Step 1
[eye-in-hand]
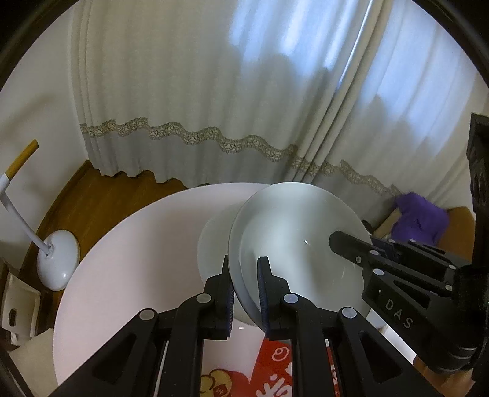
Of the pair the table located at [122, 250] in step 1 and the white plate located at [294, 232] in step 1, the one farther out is the table.
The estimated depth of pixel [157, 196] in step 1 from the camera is 101 centimeters.
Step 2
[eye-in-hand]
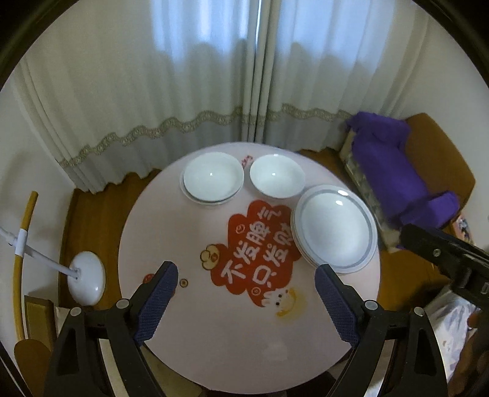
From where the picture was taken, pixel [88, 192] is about 112 centimeters away.
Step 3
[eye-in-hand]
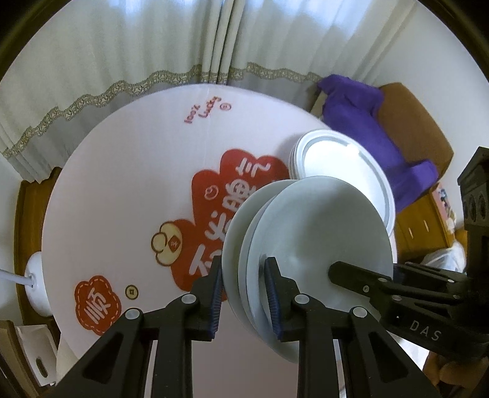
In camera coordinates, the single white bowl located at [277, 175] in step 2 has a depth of 45 centimeters.
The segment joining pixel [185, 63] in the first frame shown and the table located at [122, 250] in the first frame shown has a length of 72 centimeters.
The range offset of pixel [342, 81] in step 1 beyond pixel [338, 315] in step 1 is 45 centimeters.
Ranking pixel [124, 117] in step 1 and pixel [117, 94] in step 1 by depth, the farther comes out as pixel [124, 117] in step 1.
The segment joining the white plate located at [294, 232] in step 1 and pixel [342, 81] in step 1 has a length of 70 centimeters.
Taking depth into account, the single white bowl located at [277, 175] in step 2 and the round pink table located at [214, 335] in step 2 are 38 centimeters apart.
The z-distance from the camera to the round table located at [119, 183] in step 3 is 23 centimeters.
